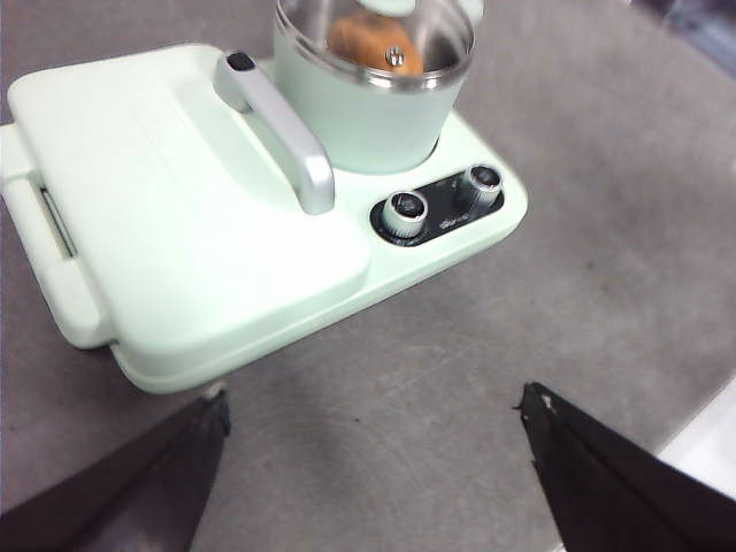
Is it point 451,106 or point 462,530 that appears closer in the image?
point 462,530

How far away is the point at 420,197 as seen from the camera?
40.4 centimetres

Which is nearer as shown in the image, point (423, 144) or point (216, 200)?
point (216, 200)

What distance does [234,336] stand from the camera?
0.305 metres

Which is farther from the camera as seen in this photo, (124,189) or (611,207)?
(611,207)

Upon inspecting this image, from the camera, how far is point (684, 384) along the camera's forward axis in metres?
0.457

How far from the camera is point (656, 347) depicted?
47.3cm

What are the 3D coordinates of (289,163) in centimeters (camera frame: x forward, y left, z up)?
(35.5, 5.9, 7.7)

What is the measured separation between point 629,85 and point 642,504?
78.1cm

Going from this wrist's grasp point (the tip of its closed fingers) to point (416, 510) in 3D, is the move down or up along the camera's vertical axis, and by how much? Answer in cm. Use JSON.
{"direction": "down", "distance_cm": 12.5}

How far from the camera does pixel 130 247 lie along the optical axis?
0.308m

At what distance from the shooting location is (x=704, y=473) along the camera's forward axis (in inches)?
16.21

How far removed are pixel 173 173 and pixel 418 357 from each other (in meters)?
0.223

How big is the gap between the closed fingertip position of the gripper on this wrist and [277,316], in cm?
20.6

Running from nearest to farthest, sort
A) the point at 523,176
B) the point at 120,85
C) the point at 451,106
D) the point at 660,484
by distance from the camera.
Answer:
the point at 660,484 < the point at 120,85 < the point at 451,106 < the point at 523,176

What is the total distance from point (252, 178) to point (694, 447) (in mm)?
403

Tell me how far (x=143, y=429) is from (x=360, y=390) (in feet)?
0.482

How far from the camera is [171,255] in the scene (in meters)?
0.311

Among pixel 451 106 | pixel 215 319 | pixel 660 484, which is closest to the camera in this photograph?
pixel 660 484

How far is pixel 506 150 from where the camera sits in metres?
0.589

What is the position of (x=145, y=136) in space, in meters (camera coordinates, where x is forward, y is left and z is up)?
(0.358, 0.158, 0.096)

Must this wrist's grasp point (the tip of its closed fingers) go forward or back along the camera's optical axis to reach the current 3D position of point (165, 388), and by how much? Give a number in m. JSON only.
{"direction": "forward", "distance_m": 0.192}

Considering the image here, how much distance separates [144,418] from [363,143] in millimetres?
250

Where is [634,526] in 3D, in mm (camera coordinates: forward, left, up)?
(78, -38, -37)

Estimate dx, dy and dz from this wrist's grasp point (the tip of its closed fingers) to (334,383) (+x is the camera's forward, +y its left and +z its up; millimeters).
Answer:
(261, 32, -49)

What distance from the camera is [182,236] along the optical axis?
1.049 ft

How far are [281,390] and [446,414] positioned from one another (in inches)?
4.87
